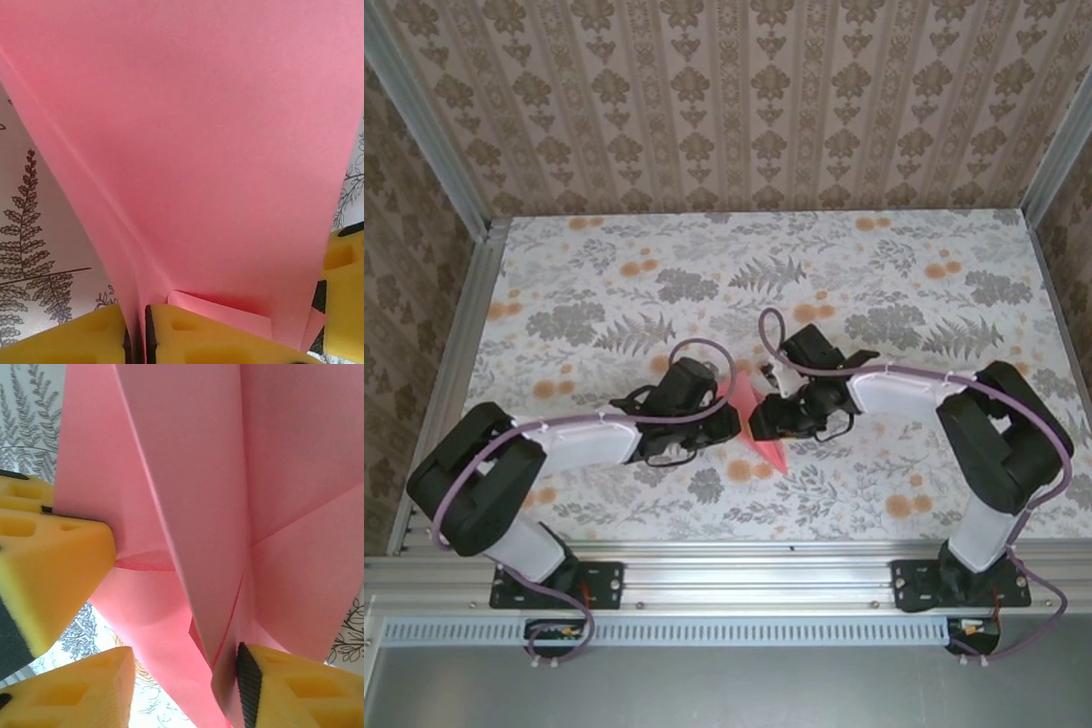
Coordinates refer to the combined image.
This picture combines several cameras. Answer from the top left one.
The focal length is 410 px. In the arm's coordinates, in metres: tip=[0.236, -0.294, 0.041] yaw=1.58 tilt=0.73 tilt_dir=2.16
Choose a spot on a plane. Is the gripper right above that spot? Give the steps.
Plane: at (193, 108)
Spot straight below the gripper: (83, 288)
Error right in the image ≈ 0.021 m
Error up in the image ≈ 0.050 m
Image right, in the arm's axes = (cos(yaw), sin(yaw)) = (cos(1.58), sin(1.58)) = (-0.009, 1.000)
Image up, in the arm's axes = (-sin(yaw), cos(yaw)) = (-1.000, -0.009)
Move = error right * image right + error up * image up = 0.021 * (-0.009, 1.000) + 0.050 * (-1.000, -0.009) = (-0.050, 0.021) m
Target = tip + move = (0.236, -0.294) + (-0.050, 0.021) = (0.186, -0.273) m
Distance to move = sqrt((-0.050)^2 + 0.021^2) = 0.054 m
Lined up (within 0.02 m)? 0.054 >= 0.02, so no
